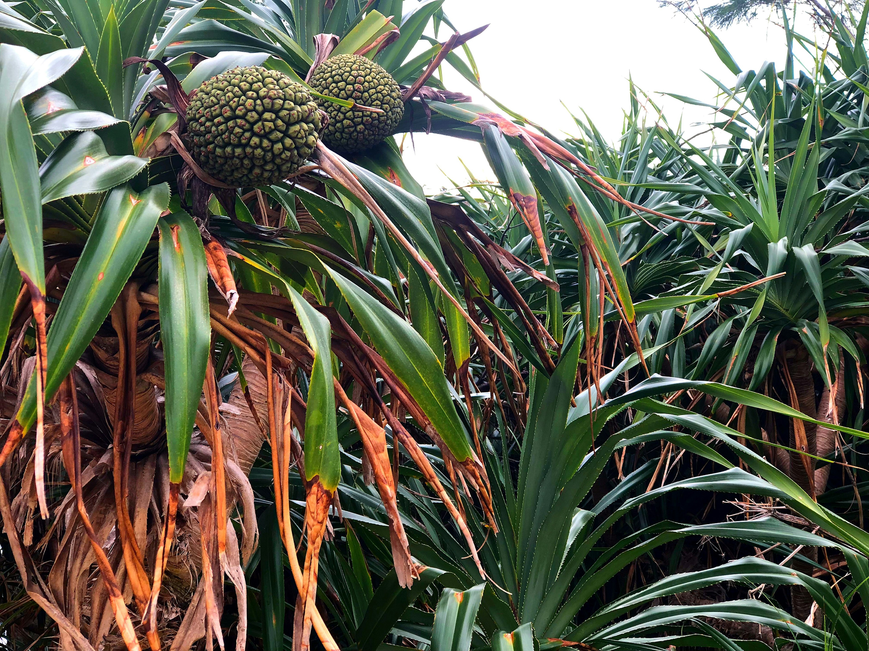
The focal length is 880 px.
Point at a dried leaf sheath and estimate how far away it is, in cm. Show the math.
Location: (383, 486)
Endpoints: (336, 380), (409, 587)
Size in the image = √((409 - 336)² + (587 - 380)²) = 219 px
Actual size ≈ 34.2 cm
Distance = focal length × actual size / size in the image = 880 × 34.2 / 219 = 137.4 cm
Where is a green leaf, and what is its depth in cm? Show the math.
Location: (183, 329)
Endpoints: (175, 201), (181, 477)
Size in the image = √((181 - 175)² + (477 - 201)²) = 276 px
Actual size ≈ 38.6 cm
Distance = focal length × actual size / size in the image = 880 × 38.6 / 276 = 123.1 cm
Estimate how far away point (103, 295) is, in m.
1.18
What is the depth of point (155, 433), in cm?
180.6
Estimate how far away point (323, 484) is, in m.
1.22
